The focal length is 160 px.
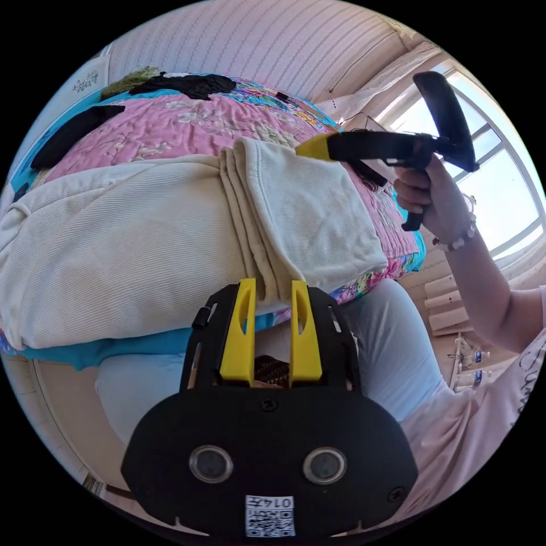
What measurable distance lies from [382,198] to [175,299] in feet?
3.287

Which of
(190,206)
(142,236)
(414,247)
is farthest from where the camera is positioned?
(414,247)

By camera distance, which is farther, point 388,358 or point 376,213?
point 376,213

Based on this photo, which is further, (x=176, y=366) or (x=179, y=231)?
(x=176, y=366)

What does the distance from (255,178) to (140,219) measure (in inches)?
6.35

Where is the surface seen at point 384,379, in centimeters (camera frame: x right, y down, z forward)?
(27.2, 24.8, 29.8)

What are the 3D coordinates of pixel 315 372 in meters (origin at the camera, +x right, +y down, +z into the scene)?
(0.017, 0.040, 0.061)

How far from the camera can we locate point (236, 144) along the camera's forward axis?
0.655 ft

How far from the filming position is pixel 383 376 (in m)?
0.305

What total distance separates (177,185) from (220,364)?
9.60 inches

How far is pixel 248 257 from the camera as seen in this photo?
199 millimetres

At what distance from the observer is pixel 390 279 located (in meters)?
0.516

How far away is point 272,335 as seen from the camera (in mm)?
918

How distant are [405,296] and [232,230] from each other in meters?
0.560

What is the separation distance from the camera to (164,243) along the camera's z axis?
156 millimetres

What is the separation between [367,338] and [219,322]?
1.632 ft

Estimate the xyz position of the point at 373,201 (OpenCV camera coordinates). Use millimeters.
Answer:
(457, -364, 610)

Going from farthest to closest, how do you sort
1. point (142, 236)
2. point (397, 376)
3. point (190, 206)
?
1. point (397, 376)
2. point (190, 206)
3. point (142, 236)

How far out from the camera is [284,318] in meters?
0.335

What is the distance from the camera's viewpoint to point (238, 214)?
206 mm

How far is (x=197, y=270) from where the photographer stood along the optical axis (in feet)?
0.556

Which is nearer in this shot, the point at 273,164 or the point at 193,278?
the point at 193,278

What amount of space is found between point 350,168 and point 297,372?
91.7cm
